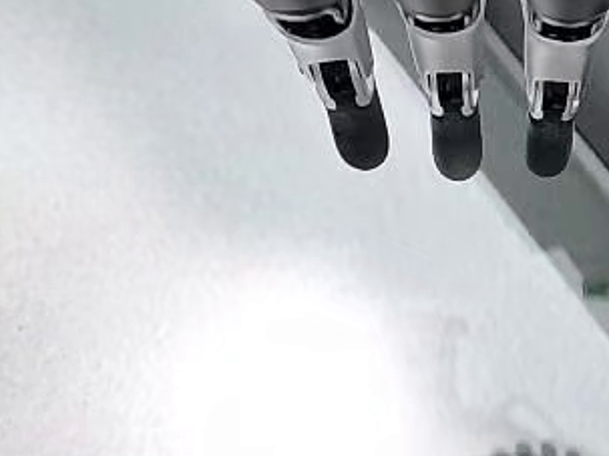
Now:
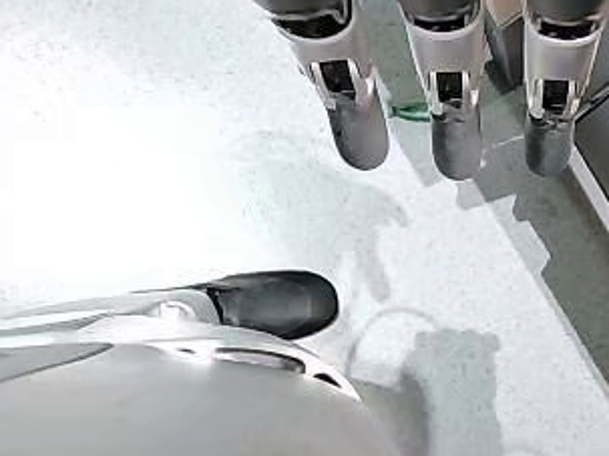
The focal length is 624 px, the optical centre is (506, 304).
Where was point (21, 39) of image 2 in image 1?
[306, 278]
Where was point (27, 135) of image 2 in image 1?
[310, 356]
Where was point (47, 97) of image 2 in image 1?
[325, 323]
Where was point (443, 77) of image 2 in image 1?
on the gripper
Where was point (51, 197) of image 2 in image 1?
[328, 407]
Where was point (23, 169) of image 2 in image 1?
[306, 385]
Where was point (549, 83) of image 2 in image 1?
on the gripper
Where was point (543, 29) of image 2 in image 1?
on the gripper
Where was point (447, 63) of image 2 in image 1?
on the gripper
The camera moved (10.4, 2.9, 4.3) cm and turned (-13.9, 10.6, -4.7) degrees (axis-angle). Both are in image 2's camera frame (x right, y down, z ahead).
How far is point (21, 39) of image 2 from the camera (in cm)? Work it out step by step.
Match in image 1: (306, 278)
Lens distortion: small
Without the rotation = (306, 278) rotated by (13.9, -10.6, 4.7) degrees = (165, 88)
Parallax in x = 165 - 21 = 144 px
Pixels from centre = 165 - 506 = -341 px
Depth = (focal length * move right - pixels from centre * move ahead) / parallax = (624 * 10.4 - (-341) * 4.3) / 144 = (6489.6 - (-1466.3)) / 144 = 7955.9 / 144 = 55.2 cm
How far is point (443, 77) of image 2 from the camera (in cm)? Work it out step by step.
Match in image 1: it moves with the camera, so can't triangulate
Depth by eye: about 17.6 cm
